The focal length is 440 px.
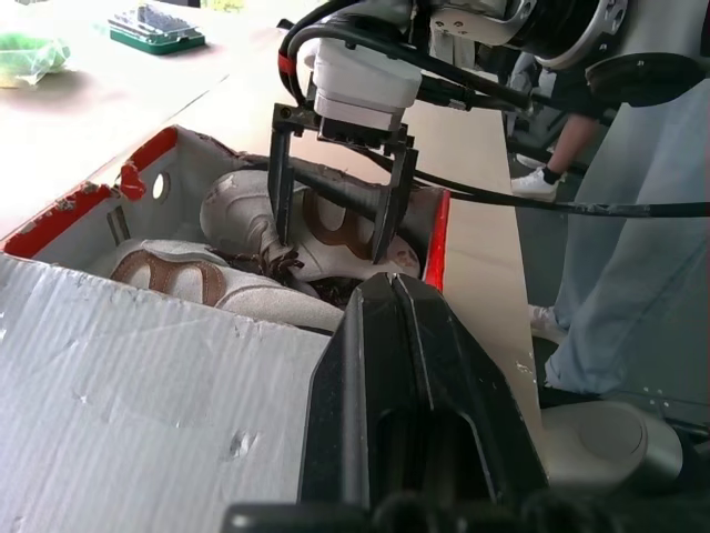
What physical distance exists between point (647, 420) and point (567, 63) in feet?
1.08

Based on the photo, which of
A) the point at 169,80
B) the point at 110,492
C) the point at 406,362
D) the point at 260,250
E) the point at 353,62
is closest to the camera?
the point at 406,362

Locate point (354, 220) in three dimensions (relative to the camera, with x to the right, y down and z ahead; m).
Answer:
(0.000, -0.030, 0.271)

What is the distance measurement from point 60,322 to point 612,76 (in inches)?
12.55

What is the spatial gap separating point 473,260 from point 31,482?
30.6 centimetres

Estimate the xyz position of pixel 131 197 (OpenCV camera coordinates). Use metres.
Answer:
(-0.124, -0.040, 0.243)

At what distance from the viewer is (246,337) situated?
15.7 centimetres

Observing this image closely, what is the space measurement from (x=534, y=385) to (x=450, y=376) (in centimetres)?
24.1

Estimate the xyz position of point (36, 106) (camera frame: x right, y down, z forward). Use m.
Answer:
(-0.323, -0.166, 0.440)

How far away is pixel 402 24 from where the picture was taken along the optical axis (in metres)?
0.20

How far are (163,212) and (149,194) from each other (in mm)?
21

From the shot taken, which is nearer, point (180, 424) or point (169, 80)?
point (180, 424)

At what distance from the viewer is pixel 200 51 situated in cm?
63.4

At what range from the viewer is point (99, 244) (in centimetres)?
23.0

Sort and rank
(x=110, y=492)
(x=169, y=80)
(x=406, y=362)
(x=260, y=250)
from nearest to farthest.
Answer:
(x=406, y=362) < (x=110, y=492) < (x=260, y=250) < (x=169, y=80)

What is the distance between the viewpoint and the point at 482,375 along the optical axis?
0.06 m

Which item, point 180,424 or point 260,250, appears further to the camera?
point 260,250

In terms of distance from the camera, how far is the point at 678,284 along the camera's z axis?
93.3 cm

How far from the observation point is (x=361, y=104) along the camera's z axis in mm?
200

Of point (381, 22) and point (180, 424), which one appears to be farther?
point (381, 22)

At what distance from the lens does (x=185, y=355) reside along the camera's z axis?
0.500ft

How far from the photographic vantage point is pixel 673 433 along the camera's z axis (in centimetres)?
39.7

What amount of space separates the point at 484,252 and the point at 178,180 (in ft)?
0.80
